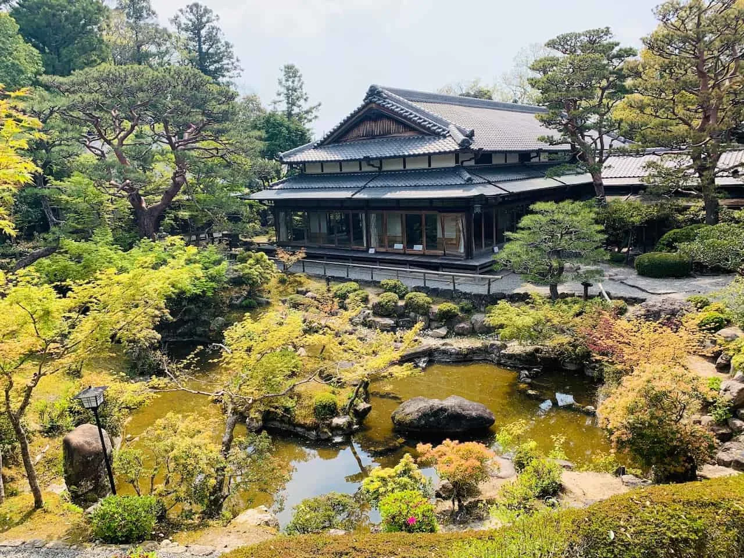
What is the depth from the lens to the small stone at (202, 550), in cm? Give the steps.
Opposite edges: (189, 550), (215, 552)
Actual size parallel to the image plane ≈ 37.7 cm
Size in the image = sqrt((215 - 189)^2 + (552 - 550)^2) = 26 px
Focal length ≈ 490 px
Depth = focal length * actual size / size in the image = 490 * 37.7 / 26 = 710.5 cm
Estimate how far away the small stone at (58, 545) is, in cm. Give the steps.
Opposite edges: (45, 545), (69, 545)
Actual size parallel to the image plane ≈ 35.4 cm
Size in the image = 69 - 45 = 24 px
Depth = focal length * actual size / size in the image = 490 * 35.4 / 24 = 722.8 cm
